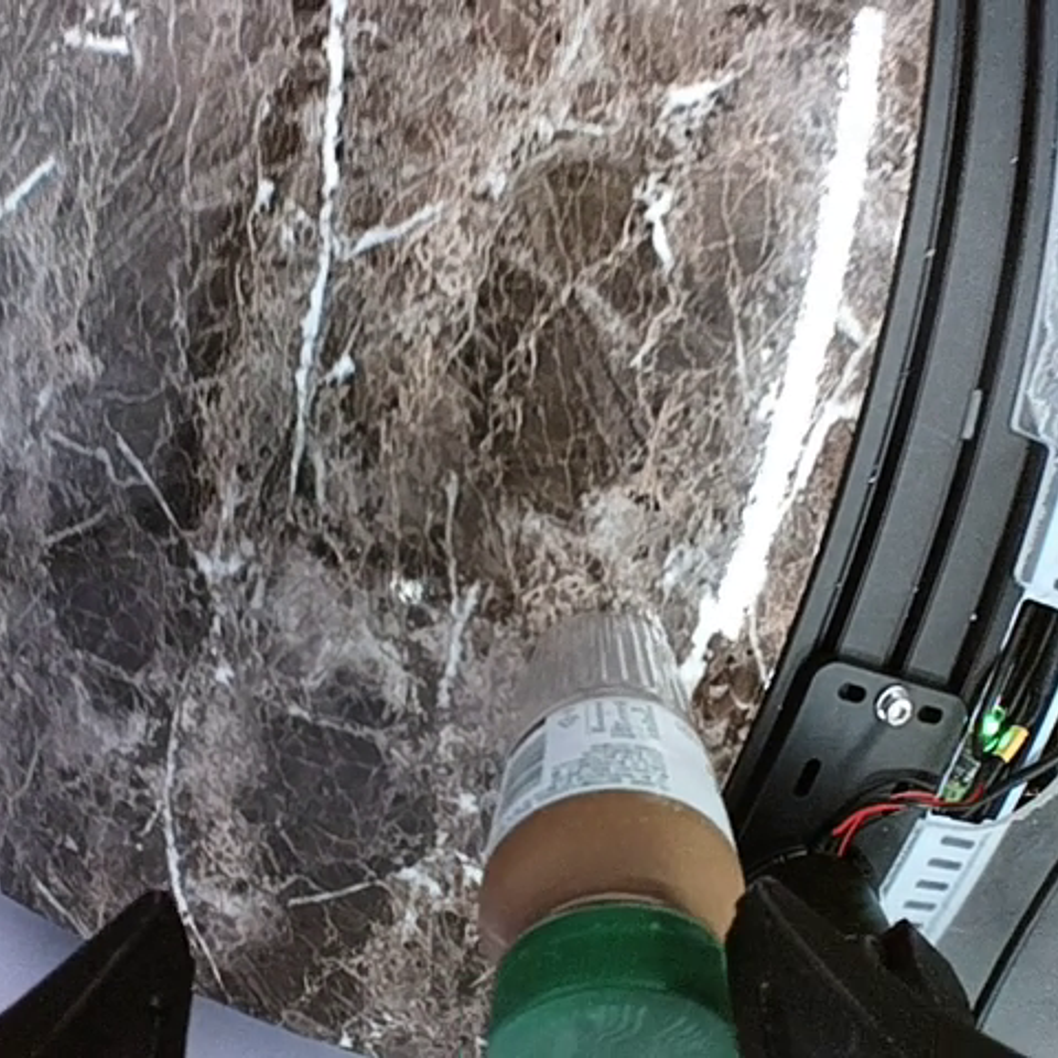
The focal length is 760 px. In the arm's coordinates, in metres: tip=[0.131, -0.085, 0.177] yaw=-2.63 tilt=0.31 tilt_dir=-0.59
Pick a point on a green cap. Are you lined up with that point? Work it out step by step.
Green cap: at (618, 992)
Going straight down, the gripper lands at: (528, 621)
Offset right in the image: about 0.022 m
Offset up in the image: about -0.010 m
Image right, in the arm's axes = (cos(yaw), sin(yaw)) = (cos(-2.63), sin(-2.63)) = (-0.872, -0.490)
Image up, in the arm's axes = (-sin(yaw), cos(yaw)) = (0.490, -0.872)
Move = offset right * image right + offset up * image up = 0.022 * (-0.872, -0.490) + (-0.010) * (0.490, -0.872) = (-0.024, -0.002) m
New position = tip + move = (0.131, -0.085) + (-0.024, -0.002) = (0.107, -0.087) m
Distance to move = sqrt((-0.024)^2 + (-0.002)^2) = 0.024 m
Lined up (within 0.02 m)? 0.024 >= 0.02, so no
